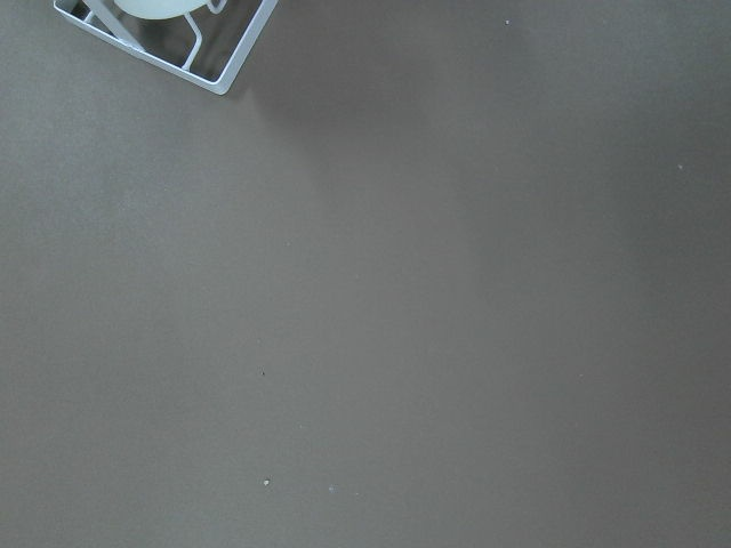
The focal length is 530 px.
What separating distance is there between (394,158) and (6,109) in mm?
275

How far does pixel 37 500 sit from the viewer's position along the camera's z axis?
331mm

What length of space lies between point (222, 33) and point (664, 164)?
29.6 centimetres

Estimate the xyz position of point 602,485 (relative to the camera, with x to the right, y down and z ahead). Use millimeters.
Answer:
(134, 118, 301)

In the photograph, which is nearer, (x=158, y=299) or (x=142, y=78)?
(x=158, y=299)

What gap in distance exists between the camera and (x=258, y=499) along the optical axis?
1.043 feet

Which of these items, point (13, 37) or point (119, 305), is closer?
point (119, 305)

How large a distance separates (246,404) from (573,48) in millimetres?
303

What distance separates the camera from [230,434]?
1.065 feet

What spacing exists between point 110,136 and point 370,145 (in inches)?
6.97

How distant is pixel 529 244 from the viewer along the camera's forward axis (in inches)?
12.69

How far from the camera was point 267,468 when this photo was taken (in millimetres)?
320

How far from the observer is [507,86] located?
13.25 inches

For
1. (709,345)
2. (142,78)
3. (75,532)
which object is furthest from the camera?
(142,78)

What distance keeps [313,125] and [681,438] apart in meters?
0.289

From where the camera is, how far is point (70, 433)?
0.334 meters

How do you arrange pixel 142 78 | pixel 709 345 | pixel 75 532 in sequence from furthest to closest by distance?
1. pixel 142 78
2. pixel 75 532
3. pixel 709 345

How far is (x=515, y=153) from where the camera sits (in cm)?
33.0

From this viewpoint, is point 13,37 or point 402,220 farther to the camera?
point 13,37

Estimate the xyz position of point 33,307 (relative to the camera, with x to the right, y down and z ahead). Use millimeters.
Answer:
(-218, 20, 348)

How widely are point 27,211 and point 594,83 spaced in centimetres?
37.9

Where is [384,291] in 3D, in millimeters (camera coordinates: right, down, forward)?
(11, 9, 327)

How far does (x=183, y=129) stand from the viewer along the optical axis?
35.4cm
